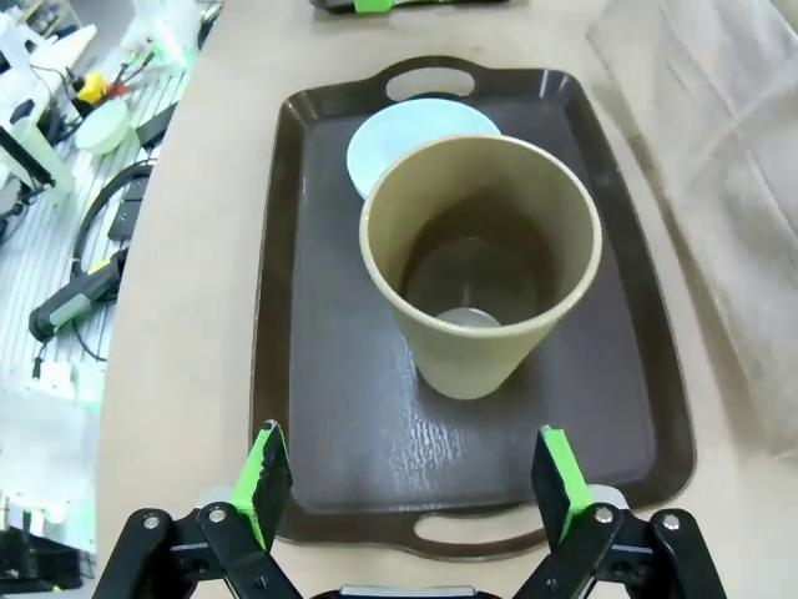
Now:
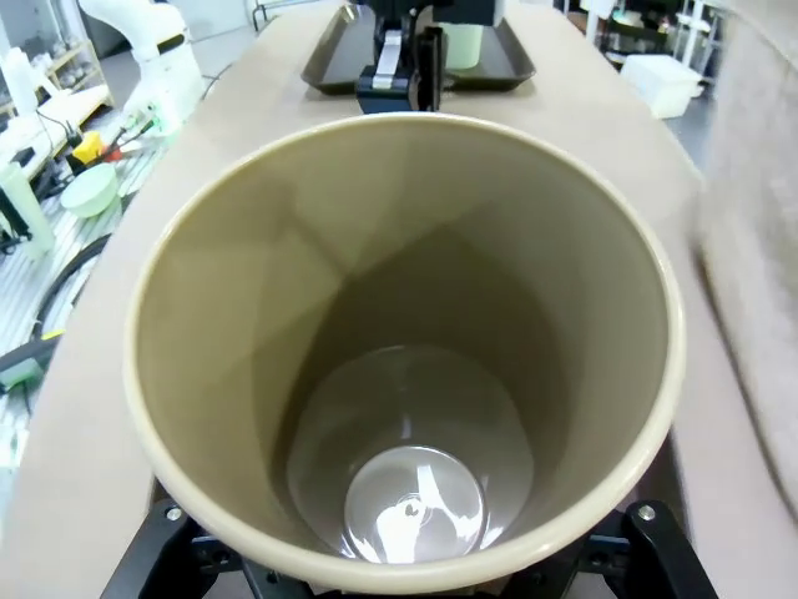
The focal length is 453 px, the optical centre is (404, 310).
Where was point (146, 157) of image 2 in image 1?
[151, 87]
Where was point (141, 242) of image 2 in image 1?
[187, 169]
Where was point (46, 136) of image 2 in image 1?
[43, 85]
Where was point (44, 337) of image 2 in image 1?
[87, 272]
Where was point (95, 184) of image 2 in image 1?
[108, 121]
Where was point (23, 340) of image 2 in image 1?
[62, 279]
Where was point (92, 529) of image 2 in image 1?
[193, 424]
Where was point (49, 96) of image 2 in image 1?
[35, 47]
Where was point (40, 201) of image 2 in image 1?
[53, 148]
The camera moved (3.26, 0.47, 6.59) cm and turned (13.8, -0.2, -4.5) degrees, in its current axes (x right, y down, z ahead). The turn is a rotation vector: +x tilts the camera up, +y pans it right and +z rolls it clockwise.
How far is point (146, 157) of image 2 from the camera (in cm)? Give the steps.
In image 1: (151, 87)
Lens distortion: too large to triangulate
Depth by eye ≈ 73.6 cm
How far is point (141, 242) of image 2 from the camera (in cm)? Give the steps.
In image 1: (187, 169)
Lens distortion: too large to triangulate
Depth by eye ≈ 36.7 cm
